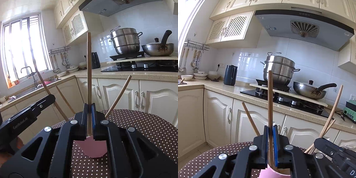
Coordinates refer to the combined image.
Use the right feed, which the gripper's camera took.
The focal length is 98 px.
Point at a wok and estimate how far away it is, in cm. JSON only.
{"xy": [310, 91], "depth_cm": 69.5}
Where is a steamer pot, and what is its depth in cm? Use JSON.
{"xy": [279, 69], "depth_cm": 77.6}
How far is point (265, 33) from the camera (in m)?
1.079
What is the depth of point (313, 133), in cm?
58.7
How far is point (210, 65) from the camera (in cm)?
131.4
